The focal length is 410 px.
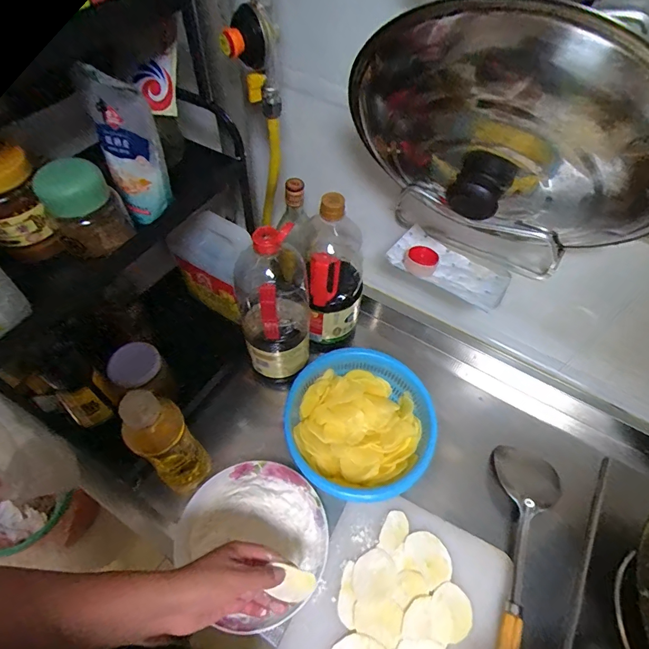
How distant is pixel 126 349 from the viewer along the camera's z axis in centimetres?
57.3

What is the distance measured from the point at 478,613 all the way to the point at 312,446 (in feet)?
0.975

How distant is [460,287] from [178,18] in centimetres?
46.2

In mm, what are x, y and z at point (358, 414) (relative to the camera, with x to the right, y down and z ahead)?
(53, 140, 636)

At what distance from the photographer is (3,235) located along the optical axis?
16.44 inches

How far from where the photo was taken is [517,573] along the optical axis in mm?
539

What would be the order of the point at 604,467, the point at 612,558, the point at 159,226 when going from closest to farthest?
the point at 159,226, the point at 612,558, the point at 604,467

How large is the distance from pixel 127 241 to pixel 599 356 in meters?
0.672

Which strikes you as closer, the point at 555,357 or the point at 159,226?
the point at 159,226

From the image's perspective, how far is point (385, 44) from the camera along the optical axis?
0.345m

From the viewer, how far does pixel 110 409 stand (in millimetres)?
580

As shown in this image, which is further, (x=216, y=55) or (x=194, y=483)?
(x=194, y=483)

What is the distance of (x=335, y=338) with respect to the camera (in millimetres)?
736

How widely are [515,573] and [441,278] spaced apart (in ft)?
1.321

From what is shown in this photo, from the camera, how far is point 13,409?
435 millimetres

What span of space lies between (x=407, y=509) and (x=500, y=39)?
22.32 inches

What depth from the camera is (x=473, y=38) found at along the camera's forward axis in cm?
32.8

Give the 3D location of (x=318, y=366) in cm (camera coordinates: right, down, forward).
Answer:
(-0.9, 6.5, 62.9)

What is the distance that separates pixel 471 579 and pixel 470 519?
19.49 inches

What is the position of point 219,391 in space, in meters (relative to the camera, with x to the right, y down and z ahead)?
(-0.180, 0.115, 0.708)

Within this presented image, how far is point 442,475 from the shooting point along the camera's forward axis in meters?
1.035

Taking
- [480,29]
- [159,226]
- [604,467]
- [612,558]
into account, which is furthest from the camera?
[604,467]

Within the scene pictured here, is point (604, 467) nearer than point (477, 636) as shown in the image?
No
